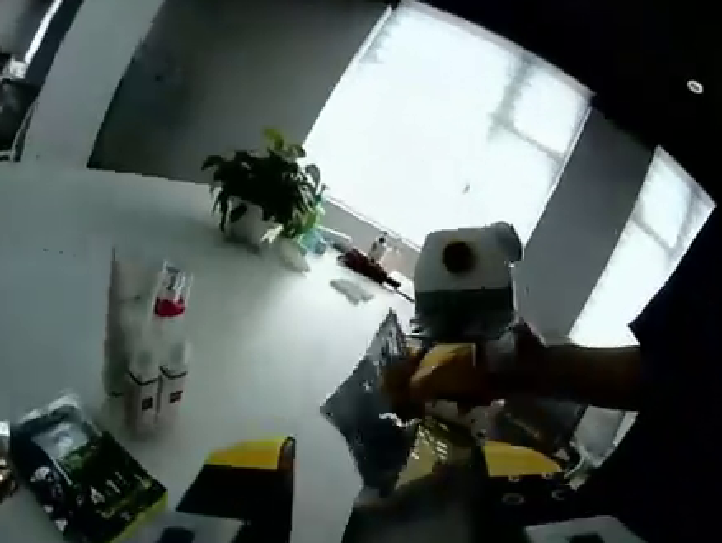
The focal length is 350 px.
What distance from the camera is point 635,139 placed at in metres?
1.990

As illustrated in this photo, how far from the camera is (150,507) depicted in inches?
8.22

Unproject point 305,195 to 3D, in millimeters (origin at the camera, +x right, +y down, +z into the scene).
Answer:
(-160, -219, 981)

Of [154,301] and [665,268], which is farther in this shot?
[665,268]

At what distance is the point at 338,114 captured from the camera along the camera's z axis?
249.8 cm

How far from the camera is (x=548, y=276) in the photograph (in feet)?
7.433

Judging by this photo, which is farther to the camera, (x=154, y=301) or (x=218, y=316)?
(x=218, y=316)

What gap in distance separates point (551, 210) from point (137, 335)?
2556 mm

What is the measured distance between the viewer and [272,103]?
2493 mm

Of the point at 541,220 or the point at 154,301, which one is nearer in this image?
the point at 154,301

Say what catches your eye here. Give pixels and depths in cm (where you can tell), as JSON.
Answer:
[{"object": "green packet", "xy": [93, 476]}, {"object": "potted plant", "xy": [267, 188], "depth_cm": 97.7}]

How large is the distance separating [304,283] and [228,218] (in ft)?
0.999

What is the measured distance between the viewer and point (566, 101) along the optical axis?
2.094 metres

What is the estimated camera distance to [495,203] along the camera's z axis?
233.6 cm

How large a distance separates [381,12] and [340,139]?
1.189 m

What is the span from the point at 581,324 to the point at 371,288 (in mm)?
1908

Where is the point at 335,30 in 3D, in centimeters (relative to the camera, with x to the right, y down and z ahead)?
(-24.4, -197.1, 235.3)

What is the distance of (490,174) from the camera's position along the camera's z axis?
7.600 feet
